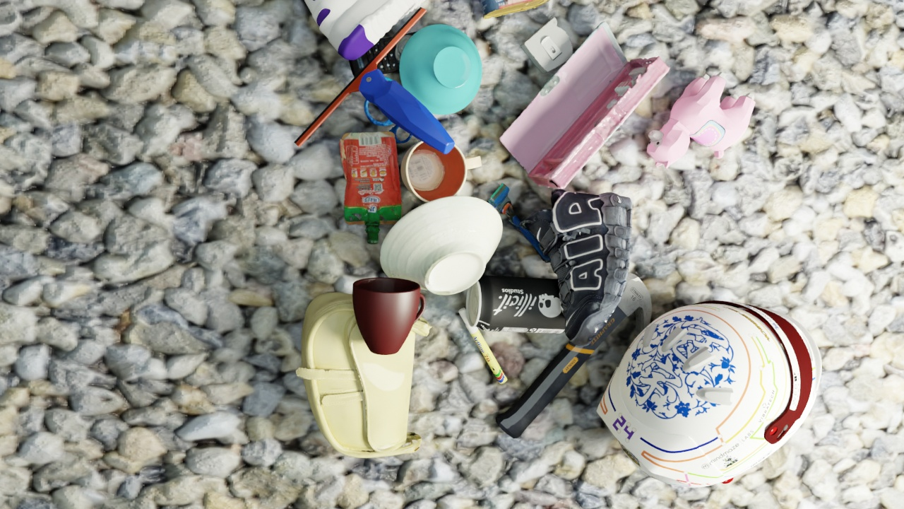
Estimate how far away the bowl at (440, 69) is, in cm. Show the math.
Opposite edges: (440, 23), (440, 114)
True span ≈ 12.4 cm
Span in pixels = 114 - 23 = 91 px
Focal length ≈ 650 px
Depth = focal length * true span / span in pixels = 650 * 12.4 / 91 = 88.6 cm
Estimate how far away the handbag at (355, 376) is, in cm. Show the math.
Opposite edges: (348, 293), (349, 456)
True span ≈ 22.8 cm
Span in pixels = sqrt((349 - 348)^2 + (456 - 293)^2) = 163 px
Depth = focal length * true span / span in pixels = 650 * 22.8 / 163 = 90.9 cm
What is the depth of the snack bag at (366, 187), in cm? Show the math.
Opposite edges: (368, 132), (375, 243)
True span ≈ 15.4 cm
Span in pixels = sqrt((375 - 368)^2 + (243 - 132)^2) = 111 px
Depth = focal length * true span / span in pixels = 650 * 15.4 / 111 = 90.2 cm
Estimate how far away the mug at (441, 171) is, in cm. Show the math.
Opposite edges: (400, 165), (481, 165)
True span ≈ 11.0 cm
Span in pixels = 481 - 400 = 81 px
Depth = focal length * true span / span in pixels = 650 * 11.0 / 81 = 88.3 cm
